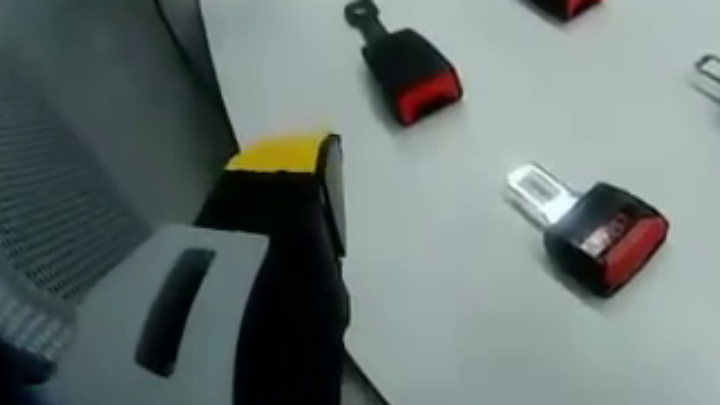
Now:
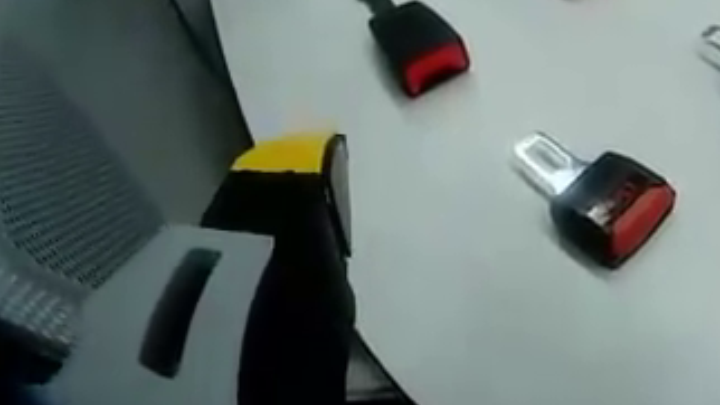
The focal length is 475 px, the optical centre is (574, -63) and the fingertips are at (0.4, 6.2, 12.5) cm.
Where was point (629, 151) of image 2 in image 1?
[621, 182]
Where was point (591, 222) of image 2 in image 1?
[584, 253]
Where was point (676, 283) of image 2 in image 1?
[670, 311]
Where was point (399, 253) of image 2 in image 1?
[393, 279]
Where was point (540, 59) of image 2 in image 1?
[532, 88]
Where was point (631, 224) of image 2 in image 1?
[624, 255]
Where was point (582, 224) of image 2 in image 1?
[575, 254]
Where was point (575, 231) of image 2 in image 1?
[569, 261]
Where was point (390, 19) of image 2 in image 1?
[383, 46]
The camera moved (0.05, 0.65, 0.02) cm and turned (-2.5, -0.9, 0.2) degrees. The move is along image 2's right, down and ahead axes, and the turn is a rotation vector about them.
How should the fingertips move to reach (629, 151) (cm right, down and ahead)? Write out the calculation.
In image 1: (621, 182)
Lens distortion: too large to triangulate
Estimated depth ≈ 25.9 cm
Right of the camera ≈ 3.2 cm
Down from the camera ≈ 12.6 cm
Offset = (right, down, depth) − fingertips = (3.2, 12.6, 25.9) − (0.4, 6.2, 12.5) = (2.8, 6.4, 13.4) cm
Between the fingers? no
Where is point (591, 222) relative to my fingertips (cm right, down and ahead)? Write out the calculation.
In image 1: (584, 253)
Lens distortion: too large to triangulate
Estimated depth ≈ 19.1 cm
Right of the camera ≈ 0.8 cm
Down from the camera ≈ 13.2 cm
Offset = (right, down, depth) − fingertips = (0.8, 13.2, 19.1) − (0.4, 6.2, 12.5) = (0.4, 7.0, 6.6) cm
Between the fingers? no
